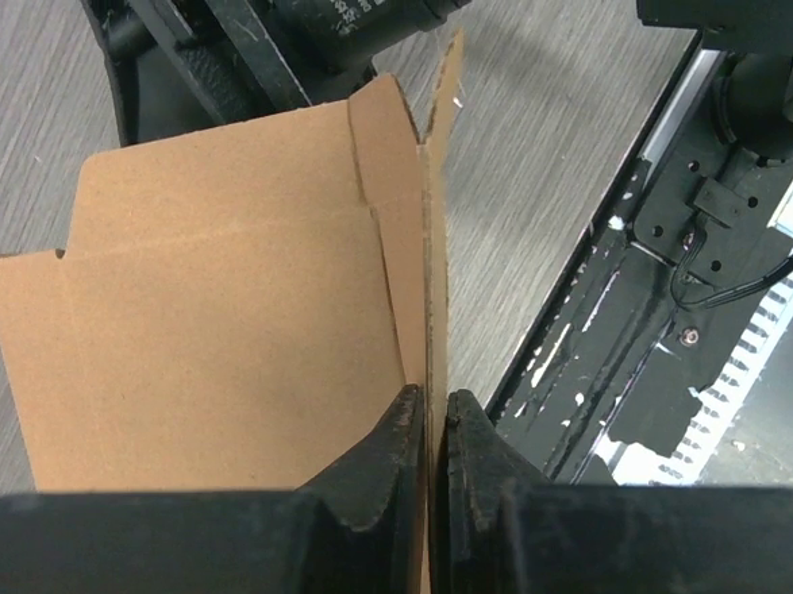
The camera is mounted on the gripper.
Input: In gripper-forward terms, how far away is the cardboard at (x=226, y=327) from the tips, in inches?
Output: 0.8 in
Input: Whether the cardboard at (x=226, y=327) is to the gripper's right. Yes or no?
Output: no
